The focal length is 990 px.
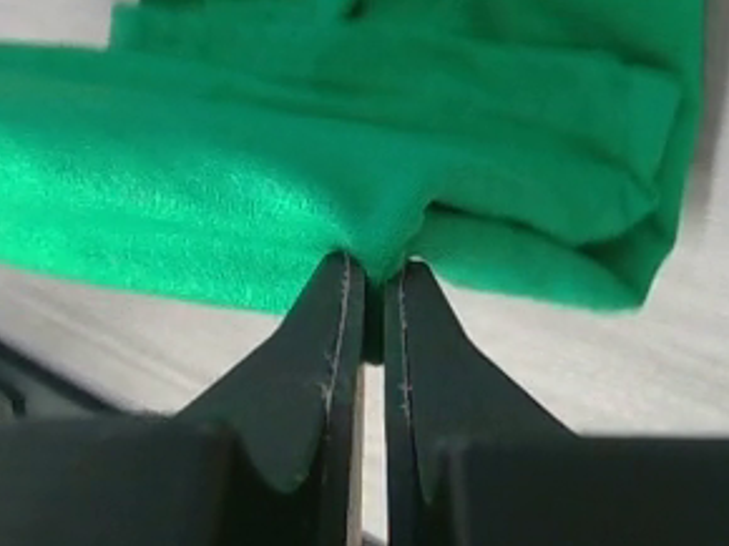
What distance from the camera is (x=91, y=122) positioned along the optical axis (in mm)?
186

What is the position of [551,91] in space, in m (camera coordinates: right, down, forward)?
(0.050, -0.049, 0.260)

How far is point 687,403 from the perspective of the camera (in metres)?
0.297

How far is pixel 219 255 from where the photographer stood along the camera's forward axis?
0.168 meters

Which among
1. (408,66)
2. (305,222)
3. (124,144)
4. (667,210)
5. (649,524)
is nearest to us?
(649,524)

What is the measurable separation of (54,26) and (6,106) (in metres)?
0.233

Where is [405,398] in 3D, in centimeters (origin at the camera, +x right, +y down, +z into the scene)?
(0.4, 1.1, 9.1)

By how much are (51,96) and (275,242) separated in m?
0.074

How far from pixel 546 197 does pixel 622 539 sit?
0.186 meters

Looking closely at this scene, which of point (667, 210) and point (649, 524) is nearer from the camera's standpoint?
point (649, 524)

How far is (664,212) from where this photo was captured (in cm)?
25.9

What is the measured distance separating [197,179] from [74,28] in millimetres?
269

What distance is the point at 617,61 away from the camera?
251 mm

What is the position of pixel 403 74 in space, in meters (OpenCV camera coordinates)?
(0.011, -0.058, 0.282)

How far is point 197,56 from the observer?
33.3cm

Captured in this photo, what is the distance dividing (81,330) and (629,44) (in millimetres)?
327

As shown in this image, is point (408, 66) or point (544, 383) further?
point (544, 383)

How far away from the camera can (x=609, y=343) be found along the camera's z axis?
0.305 meters

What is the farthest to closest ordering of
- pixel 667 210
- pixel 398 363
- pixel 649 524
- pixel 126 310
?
pixel 126 310 → pixel 667 210 → pixel 398 363 → pixel 649 524

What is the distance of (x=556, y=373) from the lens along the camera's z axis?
1.059 feet

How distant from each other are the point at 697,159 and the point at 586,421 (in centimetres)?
10.0

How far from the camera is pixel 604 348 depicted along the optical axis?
0.308 metres
